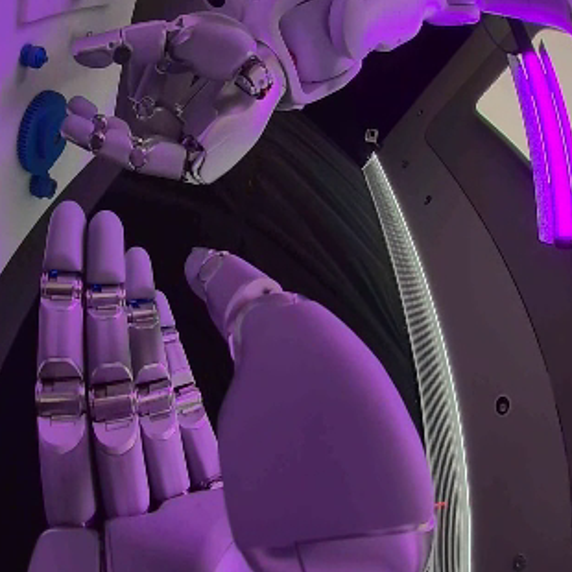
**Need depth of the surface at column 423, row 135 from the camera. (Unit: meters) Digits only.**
2.328

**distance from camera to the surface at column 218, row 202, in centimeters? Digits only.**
91.4

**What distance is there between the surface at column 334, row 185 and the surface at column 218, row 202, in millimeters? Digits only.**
1367

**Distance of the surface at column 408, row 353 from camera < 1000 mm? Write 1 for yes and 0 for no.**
0

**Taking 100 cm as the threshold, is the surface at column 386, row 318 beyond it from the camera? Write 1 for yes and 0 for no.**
1

